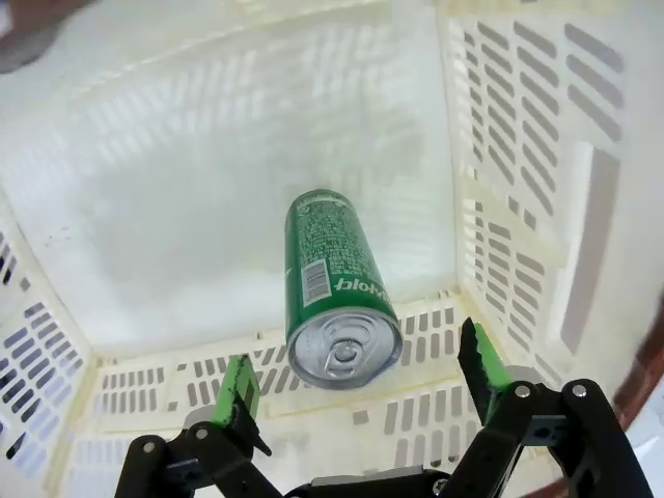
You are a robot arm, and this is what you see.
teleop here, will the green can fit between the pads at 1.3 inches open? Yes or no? no
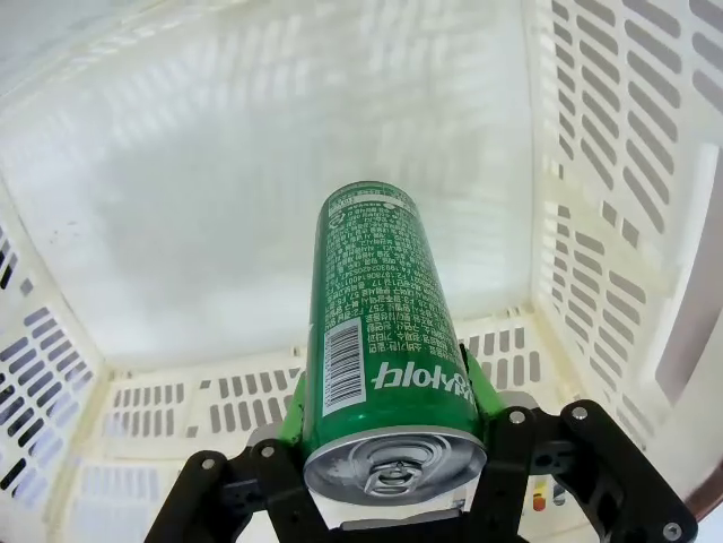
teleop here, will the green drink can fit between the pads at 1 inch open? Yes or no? no
